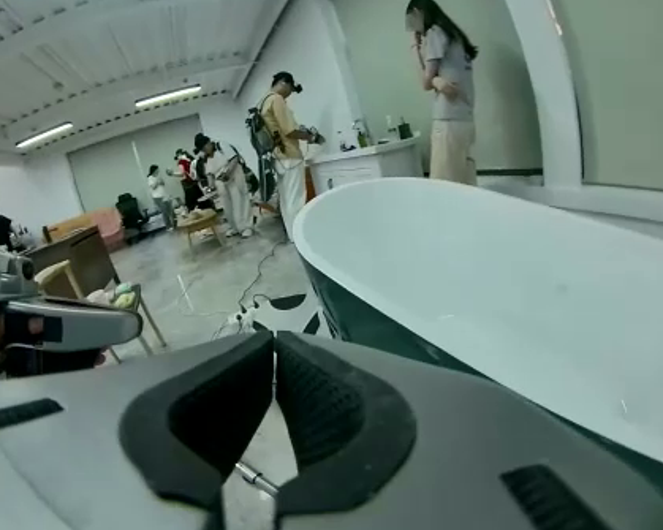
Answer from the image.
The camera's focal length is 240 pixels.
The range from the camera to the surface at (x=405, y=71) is 5.1 feet.
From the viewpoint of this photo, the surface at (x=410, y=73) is 5.0 feet away.
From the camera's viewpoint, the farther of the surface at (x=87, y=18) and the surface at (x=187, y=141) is the surface at (x=187, y=141).
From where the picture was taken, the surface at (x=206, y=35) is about 6.5 feet away.
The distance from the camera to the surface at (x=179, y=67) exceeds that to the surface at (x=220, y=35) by 1.1 feet.
